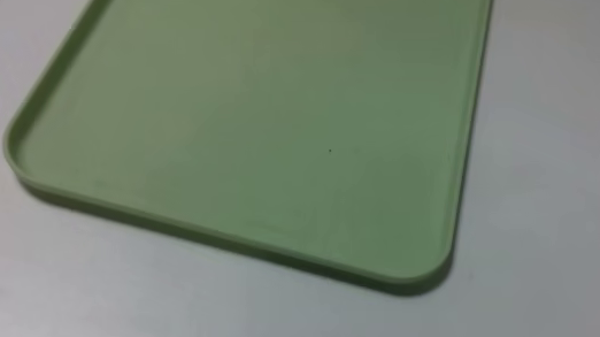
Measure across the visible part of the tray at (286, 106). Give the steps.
True size: about 26.2 cm
Edges: (51, 59), (471, 128)
Apparent size = sqrt((471 - 51)^2 + (128 - 59)^2) = 426 px
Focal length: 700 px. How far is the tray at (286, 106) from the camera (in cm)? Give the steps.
Distance from the camera = focal length * true size / apparent size = 700 * 26.2 / 426 = 43.1 cm
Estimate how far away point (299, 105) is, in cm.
44.2
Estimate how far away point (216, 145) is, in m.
0.417
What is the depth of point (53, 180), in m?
0.389
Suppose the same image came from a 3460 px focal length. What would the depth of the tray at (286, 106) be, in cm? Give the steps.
Distance from the camera = focal length * true size / apparent size = 3460 * 26.2 / 426 = 212.8 cm
